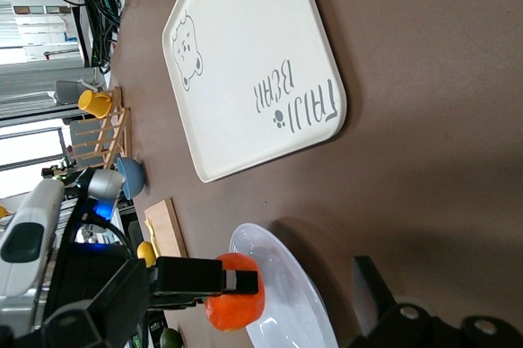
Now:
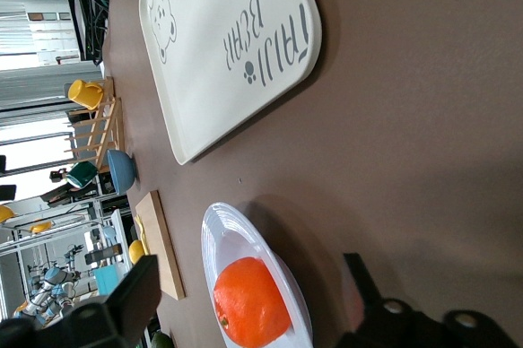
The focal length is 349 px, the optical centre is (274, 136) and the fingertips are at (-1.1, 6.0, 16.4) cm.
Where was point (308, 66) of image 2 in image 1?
[335, 129]
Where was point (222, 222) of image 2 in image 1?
[251, 241]
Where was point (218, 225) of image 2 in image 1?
[246, 243]
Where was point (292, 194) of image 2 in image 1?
[315, 219]
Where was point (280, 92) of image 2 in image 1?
[308, 142]
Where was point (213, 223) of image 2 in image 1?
[240, 242]
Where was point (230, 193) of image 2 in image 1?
[254, 211]
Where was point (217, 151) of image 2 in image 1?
[242, 174]
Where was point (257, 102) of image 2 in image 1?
[285, 143]
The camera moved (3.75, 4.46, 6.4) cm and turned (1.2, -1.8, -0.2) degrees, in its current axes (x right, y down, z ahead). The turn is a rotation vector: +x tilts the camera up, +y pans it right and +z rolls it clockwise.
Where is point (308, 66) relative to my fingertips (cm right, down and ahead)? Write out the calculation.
Match in image 1: (335, 129)
Lens distortion: small
Without the rotation = (335, 129) rotated by (-1.2, 1.8, 0.2) degrees = (346, 137)
Shift in y = 137 - 66 = 71 px
Pixels from centre = 137 - 136 = 1 px
Depth = (focal length * move down - pixels from centre * move ahead) / shift = (349 * 4.46 - 1 * 6.4) / 71 = (1556.54 - 6.4) / 71 = 1550.14 / 71 = 21.8 cm
Right of the camera = (x - centre x) * depth / focal length = (308 - 274) * 21.8 / 349 = 2.1 cm
Down from the camera = (y - centre y) * depth / focal length = (66 - 136) * 21.8 / 349 = -4.4 cm
Offset = (right, down, depth) - fingertips = (2.1, -4.4, 21.8) - (-1.1, 6.0, 16.4) = (3.2, -10.4, 5.4) cm
Would closing now pinch that exact spot? no
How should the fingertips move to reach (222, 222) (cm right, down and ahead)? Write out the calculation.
Match in image 1: (251, 241)
Lens distortion: small
Without the rotation = (251, 241) rotated by (-1.2, 1.8, 0.2) degrees = (261, 249)
Shift in x = 261 - 222 = 39 px
Pixels from centre = 261 - 274 = -13 px
Depth = (focal length * move right - pixels from centre * move ahead) / shift = (349 * 3.75 - (-13) * 6.4) / 39 = (1308.75 - (-83.2)) / 39 = 1391.95 / 39 = 35.7 cm
Right of the camera ≈ -5.2 cm
Down from the camera ≈ 8.9 cm
Offset = (right, down, depth) - fingertips = (-5.2, 8.9, 35.7) - (-1.1, 6.0, 16.4) = (-4.1, 2.9, 19.3) cm
Would closing now pinch that exact spot? no
